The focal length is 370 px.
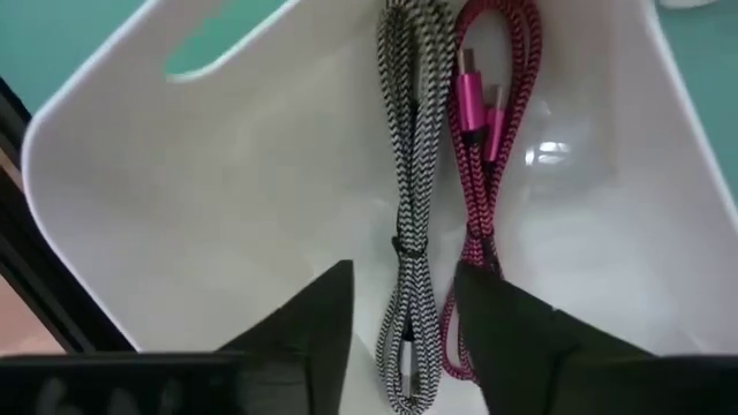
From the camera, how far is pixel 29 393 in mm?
35

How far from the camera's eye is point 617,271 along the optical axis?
5.67 inches

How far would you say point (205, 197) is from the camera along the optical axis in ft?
0.454

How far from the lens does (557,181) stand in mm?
138

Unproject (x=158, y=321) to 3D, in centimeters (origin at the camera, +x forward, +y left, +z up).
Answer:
(10.2, 5.9, -3.0)

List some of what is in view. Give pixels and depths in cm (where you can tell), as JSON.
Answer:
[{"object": "red cable", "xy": [490, 150]}, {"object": "white tray", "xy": [231, 185], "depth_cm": 15.3}]

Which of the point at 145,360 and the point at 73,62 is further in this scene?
the point at 73,62

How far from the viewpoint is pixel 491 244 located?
13.9 centimetres

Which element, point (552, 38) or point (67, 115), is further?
point (552, 38)

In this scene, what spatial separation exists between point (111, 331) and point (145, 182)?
142 mm

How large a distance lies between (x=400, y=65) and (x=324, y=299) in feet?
0.258

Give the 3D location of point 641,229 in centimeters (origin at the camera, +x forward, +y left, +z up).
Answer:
(13.8, -10.0, -0.7)

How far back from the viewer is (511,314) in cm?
7.3

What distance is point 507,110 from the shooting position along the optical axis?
127 mm

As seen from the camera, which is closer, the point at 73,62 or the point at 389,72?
the point at 389,72

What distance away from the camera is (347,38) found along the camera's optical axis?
13.5cm

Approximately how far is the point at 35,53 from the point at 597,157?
22.7 centimetres

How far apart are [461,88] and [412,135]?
0.021 meters
